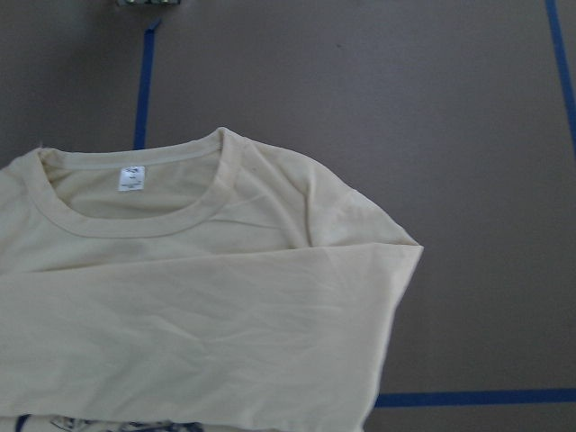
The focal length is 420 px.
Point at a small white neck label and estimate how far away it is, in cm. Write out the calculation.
Pixel: (130, 180)
Endpoints: (119, 179), (143, 179)
Apparent size = 143 - 119 = 24 px
Real size ≈ 2.2 cm
Depth = focal length * real size / apparent size = 420 * 2.2 / 24 = 38.5 cm
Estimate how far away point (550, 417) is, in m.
0.32
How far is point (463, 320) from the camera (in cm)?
33.6
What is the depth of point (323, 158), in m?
0.37
